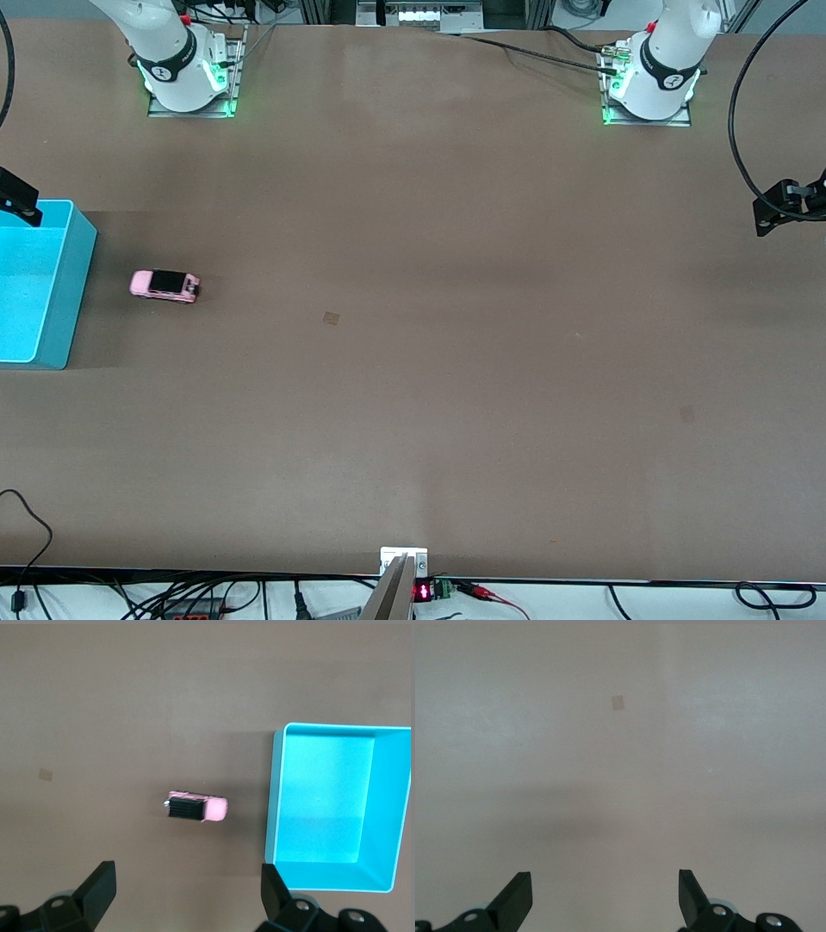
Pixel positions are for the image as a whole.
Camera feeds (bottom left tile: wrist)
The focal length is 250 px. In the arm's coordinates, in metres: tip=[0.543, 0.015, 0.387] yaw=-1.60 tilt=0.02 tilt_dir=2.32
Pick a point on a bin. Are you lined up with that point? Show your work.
Bin: at (276, 804)
Going straight down, the gripper lands at: (202, 783)
Gap right in the picture ≈ 0.143 m
Gap up in the picture ≈ -0.031 m
Picture right, in the arm's axes = (cos(yaw), sin(yaw)) = (cos(-1.60), sin(-1.60)) = (-0.029, -1.000)
Picture up, in the arm's axes = (-sin(yaw), cos(yaw)) = (1.000, -0.029)
Move = gap right × picture right + gap up × picture up = 0.143 × (-0.029, -1.000) + (-0.031) × (1.000, -0.029) = (-0.035, -0.142) m
Goal = tip + move = (0.543, 0.015) + (-0.035, -0.142) = (0.508, -0.127) m
Length of the move = √((-0.035)² + (-0.142)²) = 0.146 m
Lined up (within 0.02 m)? 0.146 ≥ 0.02, so no
